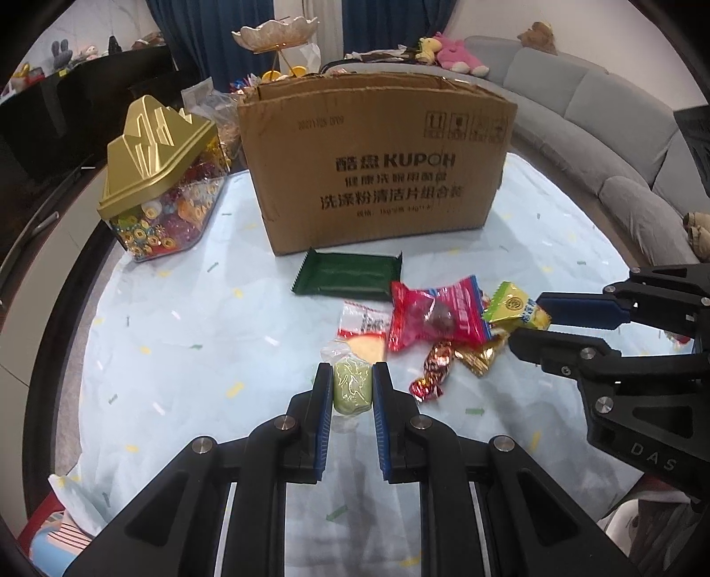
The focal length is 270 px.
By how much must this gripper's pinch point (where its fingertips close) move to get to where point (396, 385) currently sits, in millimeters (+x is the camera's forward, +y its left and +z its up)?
(53, -31, -23)

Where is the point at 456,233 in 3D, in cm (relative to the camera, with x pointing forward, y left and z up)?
(27.5, -11.3, 7.4)

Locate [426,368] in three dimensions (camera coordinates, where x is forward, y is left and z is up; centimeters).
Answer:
(18.0, -5.1, -4.6)

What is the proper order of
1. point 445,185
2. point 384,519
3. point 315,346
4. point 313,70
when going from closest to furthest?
1. point 384,519
2. point 315,346
3. point 445,185
4. point 313,70

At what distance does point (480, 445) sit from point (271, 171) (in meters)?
0.211

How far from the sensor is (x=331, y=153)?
184 millimetres

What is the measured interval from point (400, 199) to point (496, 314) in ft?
0.489

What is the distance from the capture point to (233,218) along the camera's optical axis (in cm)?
30.9

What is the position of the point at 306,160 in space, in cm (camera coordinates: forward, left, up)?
(18.5, 3.4, 10.6)

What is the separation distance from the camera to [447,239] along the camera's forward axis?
269 mm

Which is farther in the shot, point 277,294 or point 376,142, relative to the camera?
point 277,294

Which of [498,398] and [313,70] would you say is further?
[313,70]

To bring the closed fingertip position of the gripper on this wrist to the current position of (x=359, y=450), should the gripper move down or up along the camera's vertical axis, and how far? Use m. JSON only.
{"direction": "down", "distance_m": 0.060}

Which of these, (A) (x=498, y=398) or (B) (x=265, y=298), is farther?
(B) (x=265, y=298)

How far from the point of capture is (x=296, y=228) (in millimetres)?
236

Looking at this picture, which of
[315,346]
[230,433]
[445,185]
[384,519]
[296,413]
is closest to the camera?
[296,413]

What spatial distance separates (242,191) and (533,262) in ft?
1.263

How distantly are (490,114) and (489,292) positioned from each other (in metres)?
0.159

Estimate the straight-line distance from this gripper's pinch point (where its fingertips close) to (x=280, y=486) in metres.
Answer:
0.076

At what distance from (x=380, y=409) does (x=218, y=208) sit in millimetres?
349

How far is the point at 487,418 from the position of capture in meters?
0.162

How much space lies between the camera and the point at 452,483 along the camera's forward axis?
5.3 centimetres

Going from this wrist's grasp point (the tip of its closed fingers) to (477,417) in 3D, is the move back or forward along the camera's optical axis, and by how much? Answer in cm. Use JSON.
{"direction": "forward", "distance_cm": 3.3}

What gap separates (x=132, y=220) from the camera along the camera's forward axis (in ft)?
0.745

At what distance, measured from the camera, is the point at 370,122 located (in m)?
0.167

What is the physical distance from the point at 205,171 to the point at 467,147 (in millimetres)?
322

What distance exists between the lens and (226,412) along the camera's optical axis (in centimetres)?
17.2
